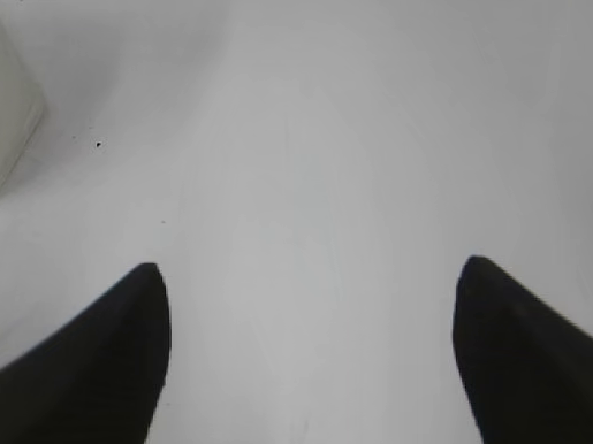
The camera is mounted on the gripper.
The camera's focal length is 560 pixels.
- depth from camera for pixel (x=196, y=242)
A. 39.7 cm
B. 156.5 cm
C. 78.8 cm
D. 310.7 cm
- A
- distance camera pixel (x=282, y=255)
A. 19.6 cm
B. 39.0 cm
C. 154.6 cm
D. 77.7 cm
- B
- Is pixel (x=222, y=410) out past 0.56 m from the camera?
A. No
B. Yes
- A
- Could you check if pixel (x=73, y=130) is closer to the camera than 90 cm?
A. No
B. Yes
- B
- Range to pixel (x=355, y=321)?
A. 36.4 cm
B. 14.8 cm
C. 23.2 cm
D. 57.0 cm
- A
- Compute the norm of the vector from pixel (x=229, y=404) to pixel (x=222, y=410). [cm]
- 0.5 cm.
